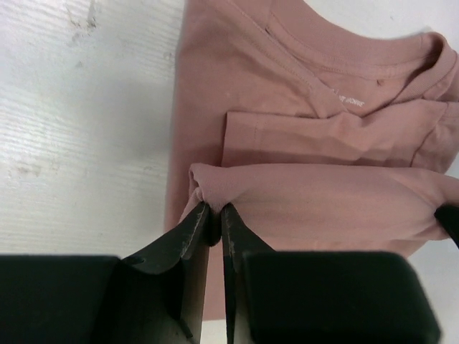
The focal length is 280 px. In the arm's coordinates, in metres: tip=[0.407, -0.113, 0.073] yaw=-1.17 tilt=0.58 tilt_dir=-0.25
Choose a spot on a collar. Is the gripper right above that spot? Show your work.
Collar: pixel (347, 59)
Spot straight below the gripper: (216, 208)
Error right in the image: about 0.114 m
Error up in the image: about 0.071 m
Image right, in the arm's axes = (cos(yaw), sin(yaw)) = (cos(-1.17), sin(-1.17)) = (0.390, -0.921)
Image up, in the arm's axes = (-sin(yaw), cos(yaw)) = (0.921, 0.390)
Move = error right * image right + error up * image up = 0.114 * (0.390, -0.921) + 0.071 * (0.921, 0.390) = (0.110, -0.077) m
Goal = tip + move = (0.407, -0.113) + (0.110, -0.077) = (0.517, -0.190) m
Length of the move = sqrt(0.110^2 + (-0.077)^2) = 0.134 m
Lined up (within 0.02 m)? 0.134 >= 0.02, so no
